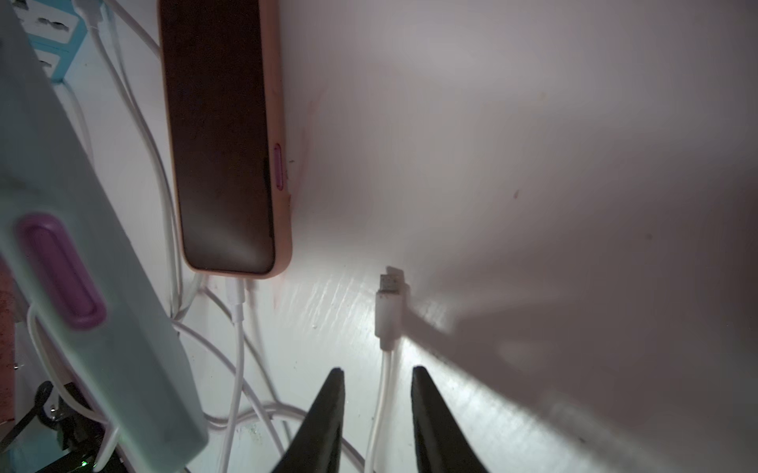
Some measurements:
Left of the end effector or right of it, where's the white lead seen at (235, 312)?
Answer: Left.
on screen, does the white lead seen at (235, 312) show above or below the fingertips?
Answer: In the picture, the white lead seen at (235, 312) is above the fingertips.
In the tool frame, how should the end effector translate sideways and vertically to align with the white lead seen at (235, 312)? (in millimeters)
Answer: The in-plane displacement from the gripper axis to the white lead seen at (235, 312) amounts to 82 mm left and 21 mm down.
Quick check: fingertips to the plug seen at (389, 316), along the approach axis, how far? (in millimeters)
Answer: 22 mm or so.
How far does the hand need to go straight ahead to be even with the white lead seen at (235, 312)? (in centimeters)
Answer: The white lead seen at (235, 312) is 5.7 cm ahead.
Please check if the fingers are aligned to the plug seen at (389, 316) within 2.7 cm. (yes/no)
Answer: Yes
